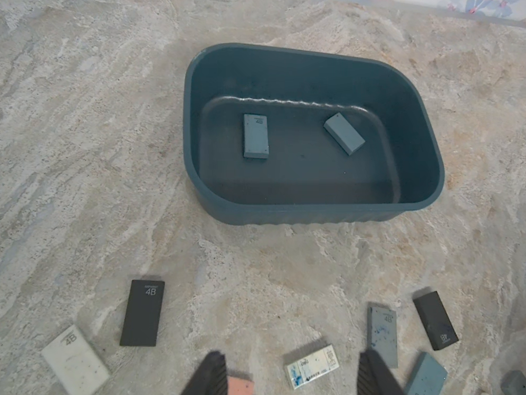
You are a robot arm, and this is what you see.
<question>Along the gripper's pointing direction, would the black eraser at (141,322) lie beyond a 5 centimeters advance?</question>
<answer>Yes</answer>
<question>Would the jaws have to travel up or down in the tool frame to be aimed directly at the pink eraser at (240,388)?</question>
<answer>Down</answer>
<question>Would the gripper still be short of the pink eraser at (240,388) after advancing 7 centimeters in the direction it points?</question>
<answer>Yes</answer>
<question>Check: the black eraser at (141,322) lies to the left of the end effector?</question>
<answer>Yes</answer>
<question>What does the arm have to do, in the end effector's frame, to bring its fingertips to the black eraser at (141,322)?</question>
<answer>11.5 centimeters to the left / 13.3 centimeters down / 12.5 centimeters forward</answer>
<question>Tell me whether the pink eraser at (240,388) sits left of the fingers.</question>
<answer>Yes</answer>
